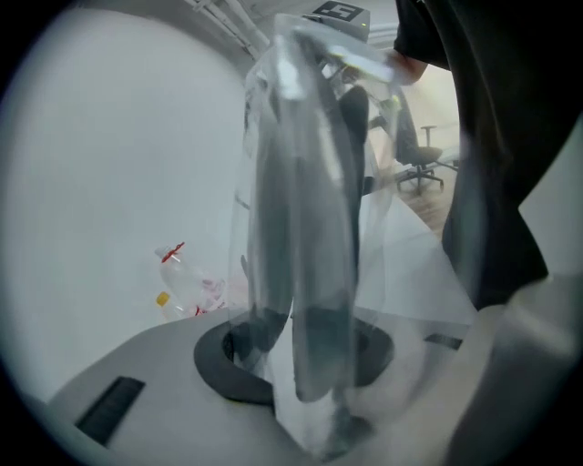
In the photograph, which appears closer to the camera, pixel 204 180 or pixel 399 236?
pixel 399 236

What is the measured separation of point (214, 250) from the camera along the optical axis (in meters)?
0.373

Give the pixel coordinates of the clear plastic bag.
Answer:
[321, 246]

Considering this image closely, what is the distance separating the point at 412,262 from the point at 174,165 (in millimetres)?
689

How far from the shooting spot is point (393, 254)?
30.4cm

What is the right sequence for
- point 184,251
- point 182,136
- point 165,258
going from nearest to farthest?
point 165,258 → point 184,251 → point 182,136

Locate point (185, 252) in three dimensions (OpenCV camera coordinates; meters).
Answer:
(-0.265, 0.050, 0.287)

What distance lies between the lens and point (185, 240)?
11.78 inches

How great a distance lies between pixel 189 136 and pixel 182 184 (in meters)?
0.224

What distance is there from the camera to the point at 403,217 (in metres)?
0.368

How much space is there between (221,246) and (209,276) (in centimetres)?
10.6

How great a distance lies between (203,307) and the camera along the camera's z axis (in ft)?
0.880

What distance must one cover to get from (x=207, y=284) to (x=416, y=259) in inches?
20.40

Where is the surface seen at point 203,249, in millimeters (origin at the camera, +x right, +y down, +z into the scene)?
(-247, 49, 340)

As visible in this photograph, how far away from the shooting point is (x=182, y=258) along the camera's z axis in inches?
10.77

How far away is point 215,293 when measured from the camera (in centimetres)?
29.4

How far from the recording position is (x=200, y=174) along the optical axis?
396mm

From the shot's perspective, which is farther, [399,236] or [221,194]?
[221,194]
